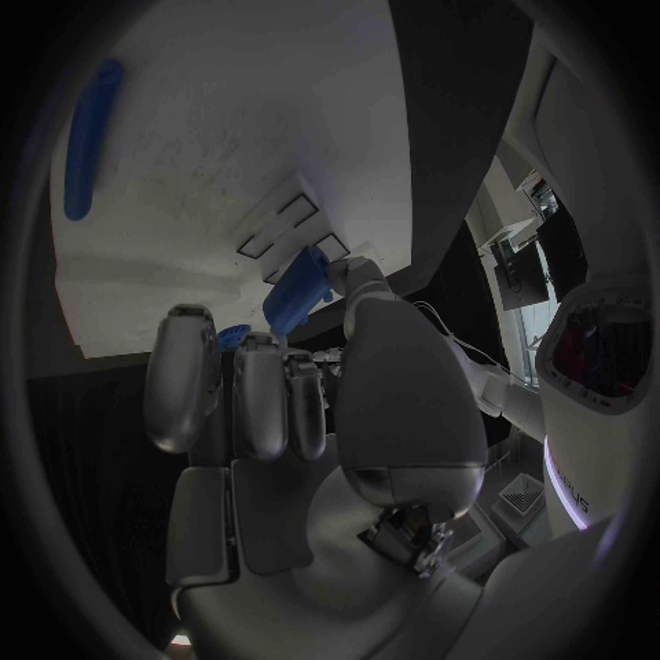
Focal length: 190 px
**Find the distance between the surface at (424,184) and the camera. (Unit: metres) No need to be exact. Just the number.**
0.13

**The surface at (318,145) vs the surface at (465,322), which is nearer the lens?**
surface at (318,145)

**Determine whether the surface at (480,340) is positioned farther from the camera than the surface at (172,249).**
Yes

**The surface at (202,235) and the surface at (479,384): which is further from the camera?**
surface at (479,384)

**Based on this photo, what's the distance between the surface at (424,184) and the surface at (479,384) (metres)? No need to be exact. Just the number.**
0.51

